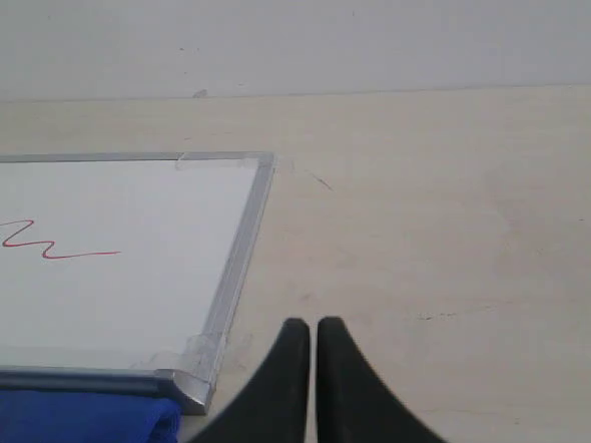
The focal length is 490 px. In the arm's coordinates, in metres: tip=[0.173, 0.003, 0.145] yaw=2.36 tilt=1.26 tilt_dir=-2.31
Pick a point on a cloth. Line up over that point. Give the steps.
Cloth: at (85, 436)
Where the gripper would land: below the picture
Error right in the picture ≈ -0.130 m
Error up in the picture ≈ 0.057 m
Picture right, in the arm's axes = (cos(yaw), sin(yaw)) = (cos(2.36), sin(2.36)) = (-0.710, 0.704)
Picture up, in the arm's axes = (-sin(yaw), cos(yaw)) = (-0.704, -0.710)
Move = error right × picture right + error up × picture up = -0.130 × (-0.710, 0.704) + 0.057 × (-0.704, -0.710) = (0.052, -0.132) m
Target = tip + move = (0.173, 0.003) + (0.052, -0.132) = (0.225, -0.129) m
Length of the move = √(0.052² + (-0.132)²) = 0.142 m
Lined up already (within 0.02 m)? 0.142 ≥ 0.02, so no
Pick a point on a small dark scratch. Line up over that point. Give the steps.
Small dark scratch: at (322, 181)
Where the gripper would land: below the picture
Error right in the picture ≈ -0.011 m
Error up in the picture ≈ 0.337 m
Picture right, in the arm's axes = (cos(yaw), sin(yaw)) = (cos(2.36), sin(2.36)) = (-0.710, 0.704)
Picture up, in the arm's axes = (-sin(yaw), cos(yaw)) = (-0.704, -0.710)
Move = error right × picture right + error up × picture up = -0.011 × (-0.710, 0.704) + 0.337 × (-0.704, -0.710) = (-0.229, -0.247) m
Target = tip + move = (0.173, 0.003) + (-0.229, -0.247) = (-0.056, -0.244) m
Length of the move = √((-0.229)² + (-0.247)²) = 0.337 m
Lined up already (within 0.02 m)? 0.337 ≥ 0.02, so no
